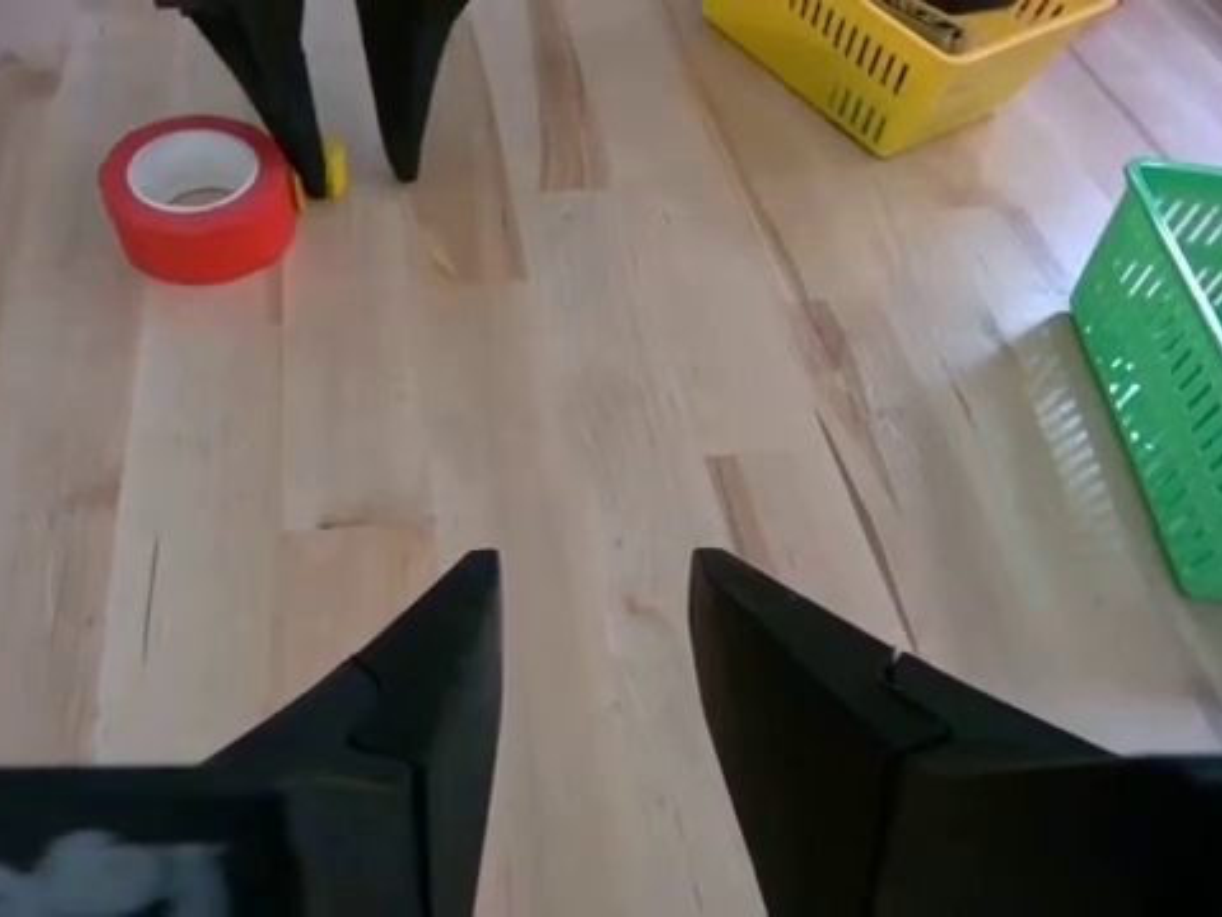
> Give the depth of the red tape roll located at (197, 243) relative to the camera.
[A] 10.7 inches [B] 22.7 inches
A
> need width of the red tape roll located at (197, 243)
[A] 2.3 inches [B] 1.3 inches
A
